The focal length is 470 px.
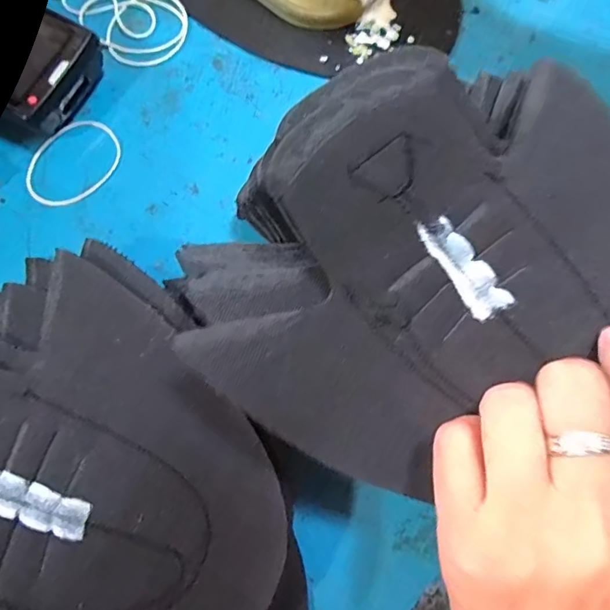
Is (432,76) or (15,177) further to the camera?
(15,177)

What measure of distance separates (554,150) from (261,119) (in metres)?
0.168

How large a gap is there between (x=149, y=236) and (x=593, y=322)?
0.223 meters

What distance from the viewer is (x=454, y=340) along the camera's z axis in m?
0.183

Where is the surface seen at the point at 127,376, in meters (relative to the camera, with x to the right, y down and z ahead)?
(-0.076, 0.031, 0.200)

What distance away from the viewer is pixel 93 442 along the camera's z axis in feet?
0.635

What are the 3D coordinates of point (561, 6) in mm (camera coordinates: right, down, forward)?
(179, -208, 324)

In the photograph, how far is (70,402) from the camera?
199mm

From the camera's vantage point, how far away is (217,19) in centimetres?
30.7

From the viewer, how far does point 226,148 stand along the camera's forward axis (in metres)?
0.282

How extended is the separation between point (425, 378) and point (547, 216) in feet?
0.278

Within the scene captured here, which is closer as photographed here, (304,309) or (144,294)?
(304,309)

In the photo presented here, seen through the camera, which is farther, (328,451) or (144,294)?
(144,294)

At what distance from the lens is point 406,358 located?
0.583 ft

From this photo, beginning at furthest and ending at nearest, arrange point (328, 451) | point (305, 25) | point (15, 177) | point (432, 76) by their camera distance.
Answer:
point (305, 25) → point (15, 177) → point (432, 76) → point (328, 451)

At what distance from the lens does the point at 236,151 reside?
0.924 feet

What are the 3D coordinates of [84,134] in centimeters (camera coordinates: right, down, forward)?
(-13.3, -10.3, 28.2)

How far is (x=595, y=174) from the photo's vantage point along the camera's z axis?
195 mm

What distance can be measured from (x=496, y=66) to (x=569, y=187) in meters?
0.153

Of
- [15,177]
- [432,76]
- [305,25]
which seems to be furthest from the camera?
[305,25]

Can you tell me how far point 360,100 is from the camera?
0.585 ft

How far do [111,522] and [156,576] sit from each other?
2.8 centimetres

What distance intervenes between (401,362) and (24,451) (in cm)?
15.9
